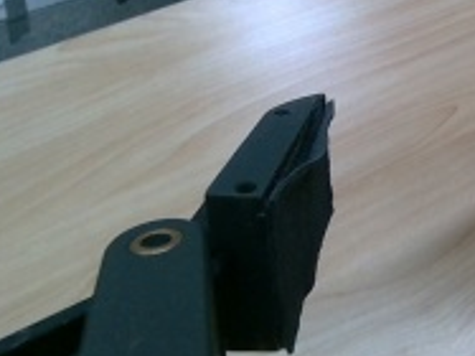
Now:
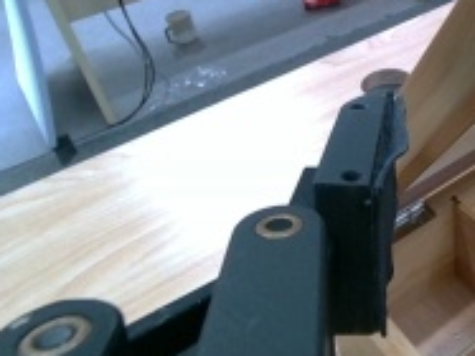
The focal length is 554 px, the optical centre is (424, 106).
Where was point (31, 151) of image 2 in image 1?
out of view
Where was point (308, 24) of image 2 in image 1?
out of view
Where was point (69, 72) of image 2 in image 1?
out of view
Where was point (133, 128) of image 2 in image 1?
out of view
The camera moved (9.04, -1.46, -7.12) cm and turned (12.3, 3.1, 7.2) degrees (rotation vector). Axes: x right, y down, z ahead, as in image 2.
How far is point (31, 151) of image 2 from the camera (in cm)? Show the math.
Same point in image 1: out of view, so can't triangulate
Estimated depth: about 153.5 cm
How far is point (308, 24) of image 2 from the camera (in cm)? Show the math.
Same point in image 1: out of view, so can't triangulate
Estimated depth: about 205.9 cm
